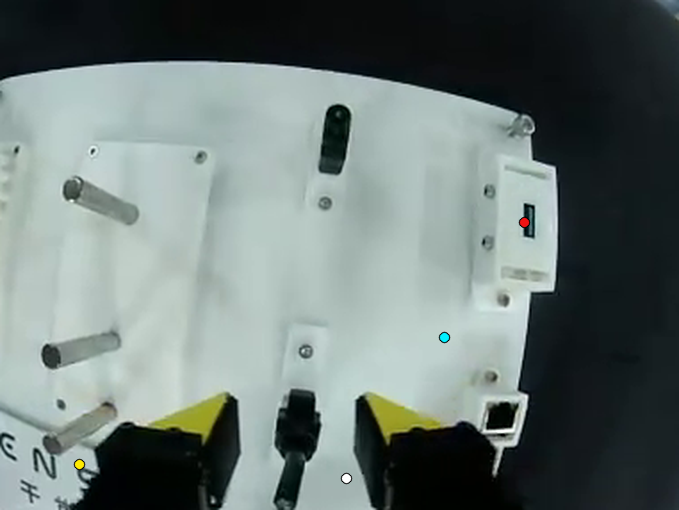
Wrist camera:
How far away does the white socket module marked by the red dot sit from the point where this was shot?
Around 13.0 centimeters.
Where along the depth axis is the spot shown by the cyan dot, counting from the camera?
14.3 centimeters from the camera.
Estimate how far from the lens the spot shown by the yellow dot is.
The spot shown by the yellow dot sits about 12.0 centimeters away.
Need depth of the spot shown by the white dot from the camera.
The spot shown by the white dot sits about 13.4 centimeters away.
